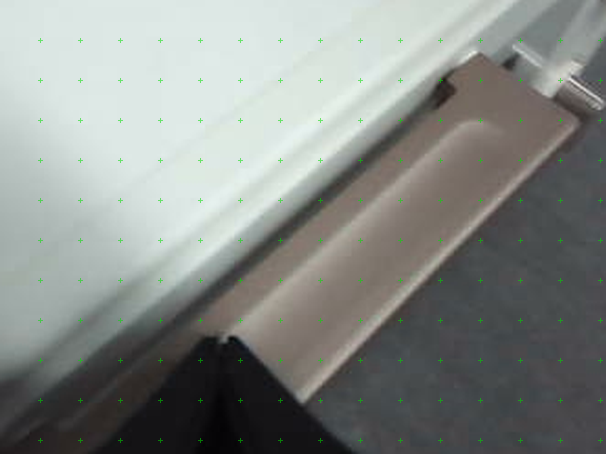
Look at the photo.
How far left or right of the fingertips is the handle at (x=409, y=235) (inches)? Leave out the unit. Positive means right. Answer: +1.3
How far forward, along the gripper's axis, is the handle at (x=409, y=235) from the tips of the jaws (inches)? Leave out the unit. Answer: 1.2
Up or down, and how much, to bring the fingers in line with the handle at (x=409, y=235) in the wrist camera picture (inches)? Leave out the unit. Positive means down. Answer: -0.5
